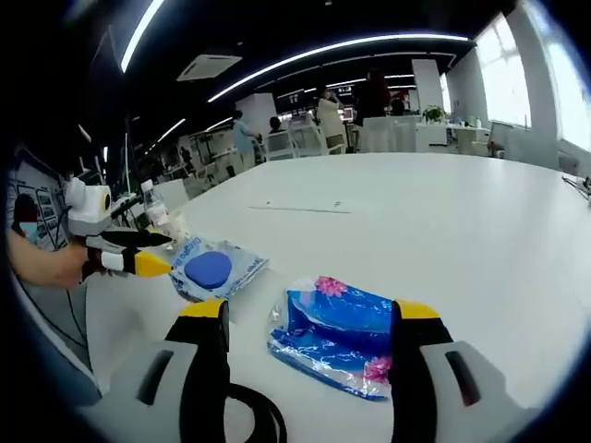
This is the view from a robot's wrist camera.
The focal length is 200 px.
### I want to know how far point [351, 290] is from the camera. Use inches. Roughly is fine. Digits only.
8

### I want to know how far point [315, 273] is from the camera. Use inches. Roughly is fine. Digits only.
10

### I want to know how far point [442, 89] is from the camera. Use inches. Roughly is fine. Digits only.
145

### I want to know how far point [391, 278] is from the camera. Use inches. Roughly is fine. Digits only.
9

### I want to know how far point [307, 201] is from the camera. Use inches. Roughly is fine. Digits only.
19

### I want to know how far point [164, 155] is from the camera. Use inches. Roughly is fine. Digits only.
171

